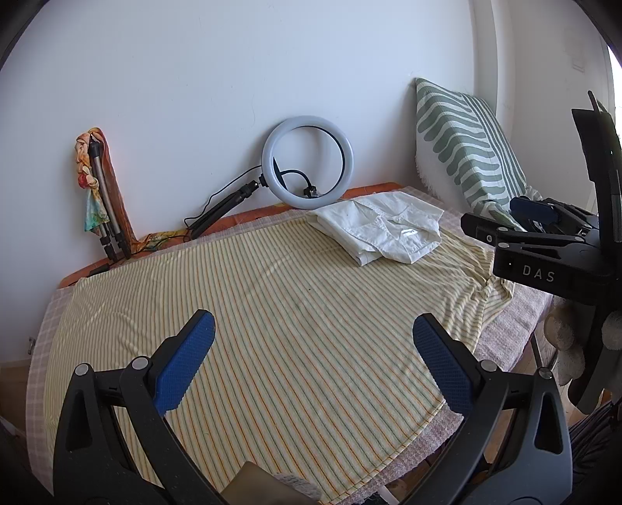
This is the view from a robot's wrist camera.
Looking through the camera, the spot at pixel (391, 387) is about 225 millimetres away.
From the lens, the spot at pixel (247, 246) is about 485 millimetres away.
From the viewpoint of this photo, the spot at pixel (310, 124) is 564 millimetres away.
The camera sees the spot at pixel (469, 278) at a depth of 364 millimetres.
